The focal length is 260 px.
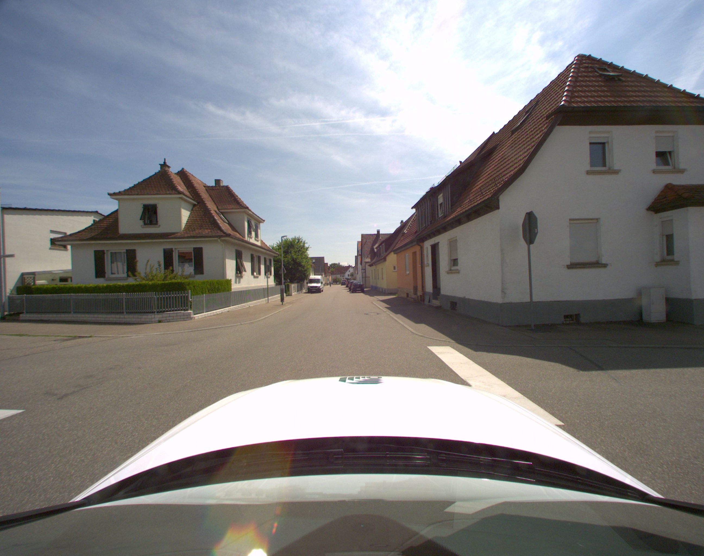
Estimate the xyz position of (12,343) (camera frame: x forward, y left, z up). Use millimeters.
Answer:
(7859, 10291, -1976)

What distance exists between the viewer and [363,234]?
55.6 m

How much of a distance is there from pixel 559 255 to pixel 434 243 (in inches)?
230

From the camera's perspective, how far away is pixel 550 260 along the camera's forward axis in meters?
7.95

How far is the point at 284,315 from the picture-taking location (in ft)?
41.1

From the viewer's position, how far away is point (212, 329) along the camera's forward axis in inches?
354

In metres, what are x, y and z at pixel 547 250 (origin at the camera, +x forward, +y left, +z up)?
(7.93, -5.73, 0.76)

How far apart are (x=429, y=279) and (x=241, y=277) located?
1301 centimetres

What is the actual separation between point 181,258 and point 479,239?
20.5m

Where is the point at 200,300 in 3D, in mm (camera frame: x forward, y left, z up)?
(12056, 7177, -1088)

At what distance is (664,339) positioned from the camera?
5.90 m

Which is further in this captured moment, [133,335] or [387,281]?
[387,281]

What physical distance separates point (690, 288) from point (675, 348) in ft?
12.0

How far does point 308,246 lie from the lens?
40514mm

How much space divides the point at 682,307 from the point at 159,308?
58.7 feet

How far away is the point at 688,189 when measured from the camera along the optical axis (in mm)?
7703

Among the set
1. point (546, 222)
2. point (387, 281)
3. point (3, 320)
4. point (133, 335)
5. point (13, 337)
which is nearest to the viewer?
point (546, 222)

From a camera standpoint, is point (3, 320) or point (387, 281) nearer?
point (3, 320)

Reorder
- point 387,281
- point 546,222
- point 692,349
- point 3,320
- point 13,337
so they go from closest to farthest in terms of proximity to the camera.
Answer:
point 692,349
point 546,222
point 13,337
point 3,320
point 387,281

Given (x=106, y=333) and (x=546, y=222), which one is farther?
(x=106, y=333)

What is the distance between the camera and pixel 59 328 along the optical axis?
33.2 feet

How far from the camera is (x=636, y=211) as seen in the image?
8095 millimetres

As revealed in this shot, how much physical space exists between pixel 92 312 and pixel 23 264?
38.9ft
